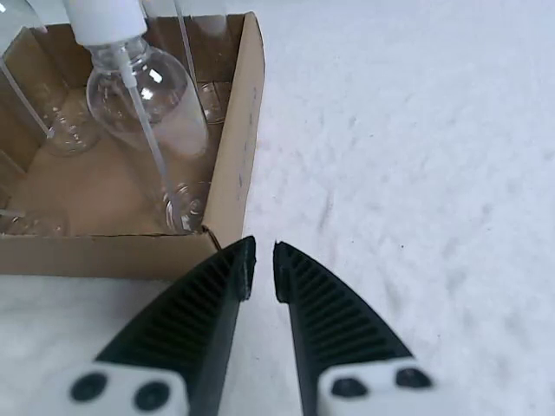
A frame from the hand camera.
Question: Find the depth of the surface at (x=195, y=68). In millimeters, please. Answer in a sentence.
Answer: I'd estimate 285 mm.

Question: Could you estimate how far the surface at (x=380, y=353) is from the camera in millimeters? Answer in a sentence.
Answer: The surface at (x=380, y=353) sits about 88 mm away.

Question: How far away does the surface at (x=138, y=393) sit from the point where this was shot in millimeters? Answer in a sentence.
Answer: It's roughly 73 mm from the lens.

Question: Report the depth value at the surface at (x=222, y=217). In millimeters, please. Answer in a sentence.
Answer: The camera is 179 mm from the surface at (x=222, y=217).

